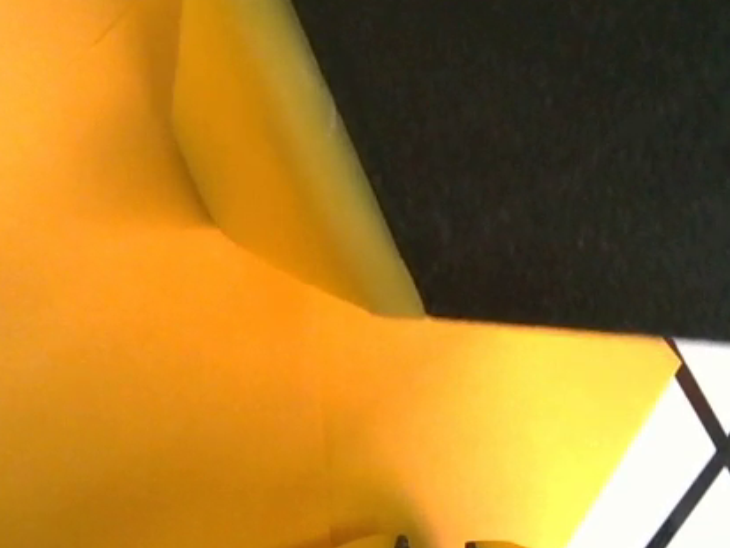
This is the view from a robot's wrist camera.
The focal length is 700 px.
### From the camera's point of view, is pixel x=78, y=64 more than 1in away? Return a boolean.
true

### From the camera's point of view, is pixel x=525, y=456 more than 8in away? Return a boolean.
false

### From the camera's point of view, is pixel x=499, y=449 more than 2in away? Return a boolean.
true

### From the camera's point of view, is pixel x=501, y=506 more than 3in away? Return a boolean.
true

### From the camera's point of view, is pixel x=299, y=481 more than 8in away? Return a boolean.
false

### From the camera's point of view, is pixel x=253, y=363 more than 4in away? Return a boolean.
false

